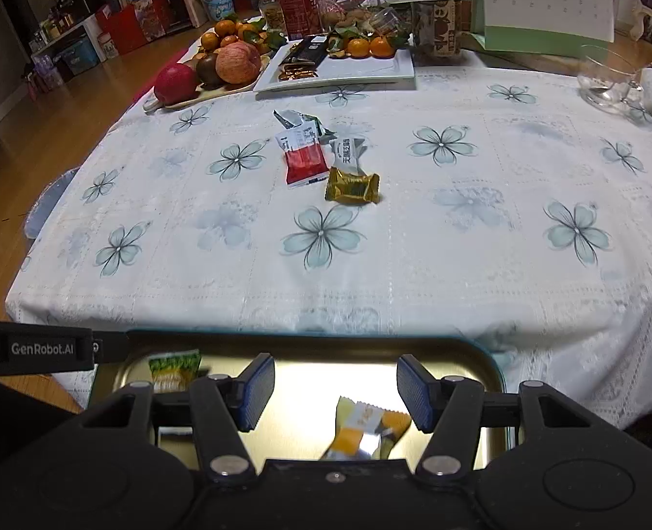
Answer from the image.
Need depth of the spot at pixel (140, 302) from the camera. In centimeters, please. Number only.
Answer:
32.8
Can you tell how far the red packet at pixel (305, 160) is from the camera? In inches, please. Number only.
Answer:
14.8
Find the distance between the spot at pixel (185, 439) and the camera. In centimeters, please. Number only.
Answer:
23.2
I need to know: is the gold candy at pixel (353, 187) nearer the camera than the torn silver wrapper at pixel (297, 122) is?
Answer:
yes
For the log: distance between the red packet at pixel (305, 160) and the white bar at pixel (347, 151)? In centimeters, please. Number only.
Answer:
4.5
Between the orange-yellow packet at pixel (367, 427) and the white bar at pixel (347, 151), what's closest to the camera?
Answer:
orange-yellow packet
